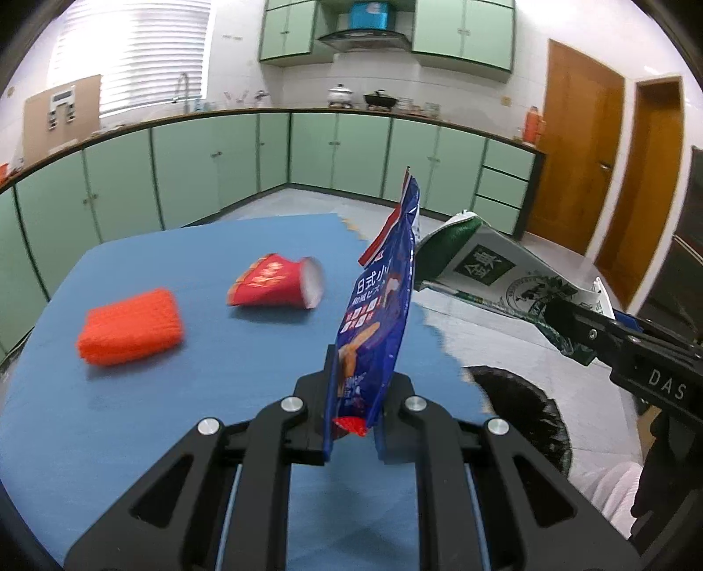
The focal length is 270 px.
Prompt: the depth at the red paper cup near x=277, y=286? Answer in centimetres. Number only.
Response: 25

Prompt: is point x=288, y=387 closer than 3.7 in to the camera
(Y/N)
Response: N

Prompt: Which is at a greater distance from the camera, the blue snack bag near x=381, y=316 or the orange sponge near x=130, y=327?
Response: orange sponge

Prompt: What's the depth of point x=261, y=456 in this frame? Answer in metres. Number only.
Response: 0.05

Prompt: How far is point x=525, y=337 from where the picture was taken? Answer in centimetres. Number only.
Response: 102

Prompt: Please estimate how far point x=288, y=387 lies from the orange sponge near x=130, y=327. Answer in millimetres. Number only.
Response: 156

